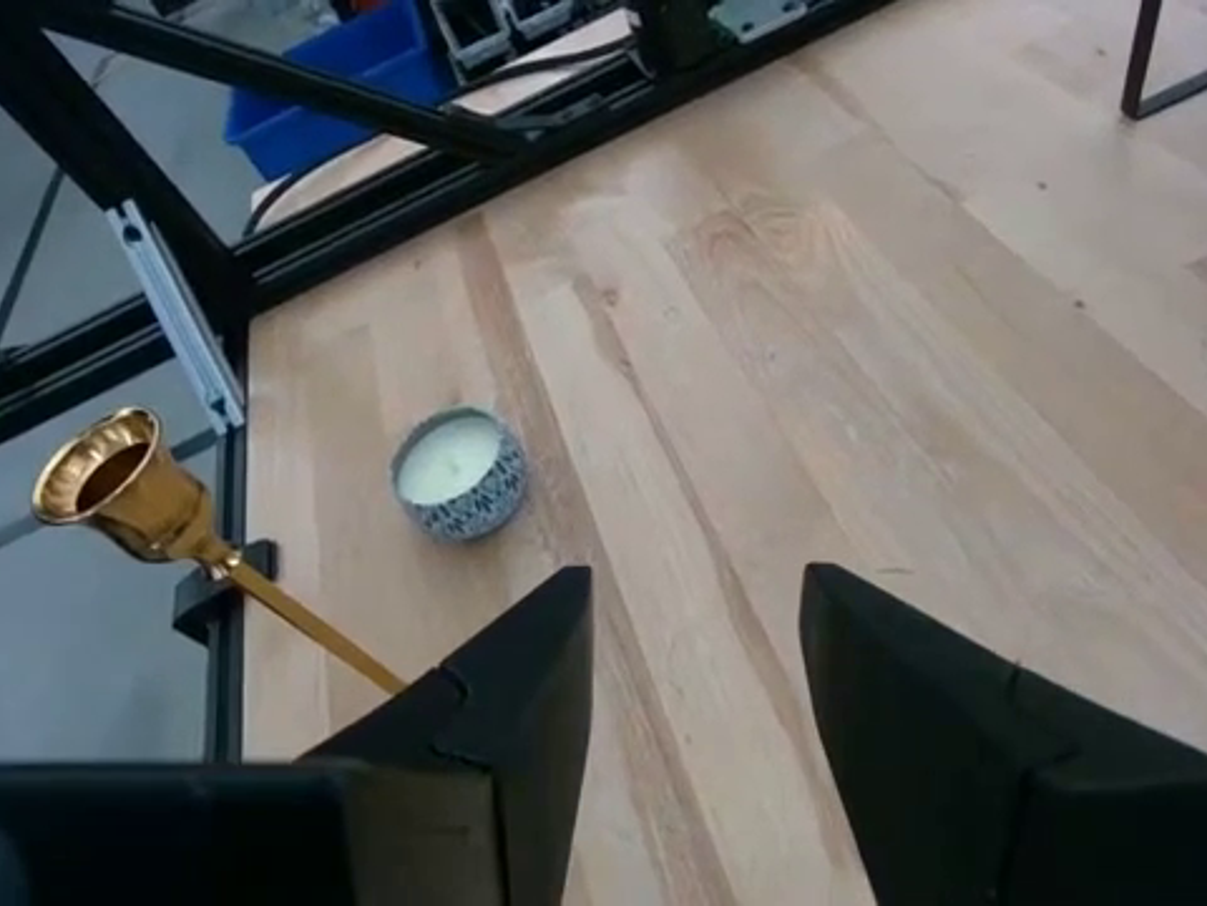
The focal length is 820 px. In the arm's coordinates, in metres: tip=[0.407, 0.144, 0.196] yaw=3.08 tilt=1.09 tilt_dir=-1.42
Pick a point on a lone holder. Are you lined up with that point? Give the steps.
Lone holder: pixel (139, 504)
Where the gripper would land if lowered straight down: (891, 894)
Offset right in the image ≈ -0.130 m
Offset up in the image ≈ 0.053 m
Image right, in the arm's axes = (cos(yaw), sin(yaw)) = (cos(3.08), sin(3.08)) = (-0.998, 0.062)
Image up, in the arm's axes = (-sin(yaw), cos(yaw)) = (-0.062, -0.998)
Move = offset right × image right + offset up × image up = -0.130 × (-0.998, 0.062) + 0.053 × (-0.062, -0.998) = (0.126, -0.061) m
Goal = tip + move = (0.407, 0.144) + (0.126, -0.061) = (0.533, 0.083) m
Distance to move = √(0.126² + (-0.061)²) = 0.140 m
Lined up (within 0.02 m)? 0.140 ≥ 0.02, so no
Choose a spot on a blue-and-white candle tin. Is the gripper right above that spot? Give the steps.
Blue-and-white candle tin: pixel (461, 474)
Where the gripper would land if lowered straight down: (891, 894)
Offset right in the image ≈ -0.148 m
Offset up in the image ≈ 0.173 m
Image right, in the arm's axes = (cos(yaw), sin(yaw)) = (cos(3.08), sin(3.08)) = (-0.998, 0.062)
Image up, in the arm's axes = (-sin(yaw), cos(yaw)) = (-0.062, -0.998)
Move = offset right × image right + offset up × image up = -0.148 × (-0.998, 0.062) + 0.173 × (-0.062, -0.998) = (0.137, -0.182) m
Goal = tip + move = (0.407, 0.144) + (0.137, -0.182) = (0.544, -0.038) m
Distance to move = √(0.137² + (-0.182)²) = 0.228 m
Lined up (within 0.02 m)? 0.228 ≥ 0.02, so no
